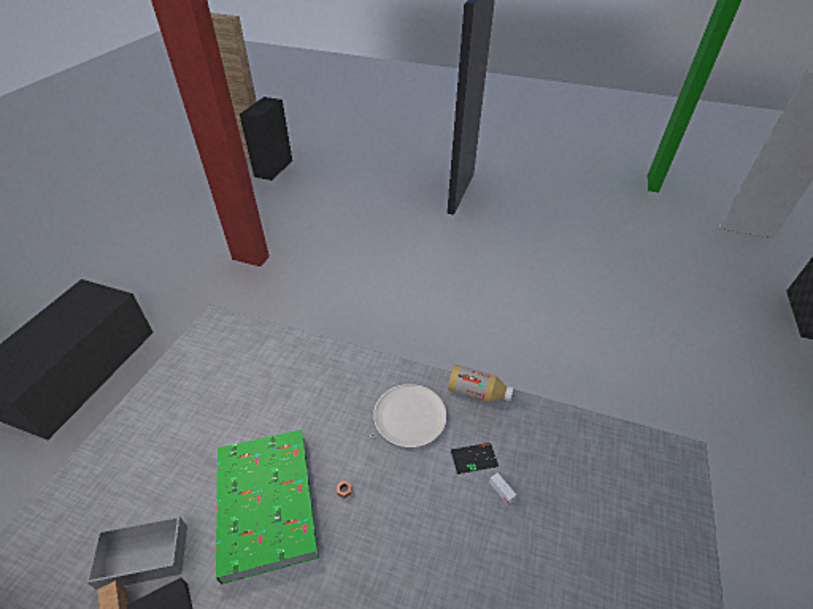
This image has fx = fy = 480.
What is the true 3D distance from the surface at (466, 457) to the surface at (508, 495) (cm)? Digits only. 11
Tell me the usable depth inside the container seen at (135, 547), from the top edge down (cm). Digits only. 4
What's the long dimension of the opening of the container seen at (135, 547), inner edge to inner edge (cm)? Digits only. 13
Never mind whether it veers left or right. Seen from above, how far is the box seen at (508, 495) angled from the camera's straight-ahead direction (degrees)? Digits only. 35
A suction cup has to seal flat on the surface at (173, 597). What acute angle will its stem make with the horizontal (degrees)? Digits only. 58
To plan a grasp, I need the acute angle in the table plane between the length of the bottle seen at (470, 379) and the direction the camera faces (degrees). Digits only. 71
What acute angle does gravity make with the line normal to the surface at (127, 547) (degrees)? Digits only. 1
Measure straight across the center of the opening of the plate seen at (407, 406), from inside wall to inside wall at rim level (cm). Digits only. 15
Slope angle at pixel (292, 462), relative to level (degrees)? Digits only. 0
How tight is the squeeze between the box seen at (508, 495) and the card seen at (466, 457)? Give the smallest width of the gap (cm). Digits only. 2
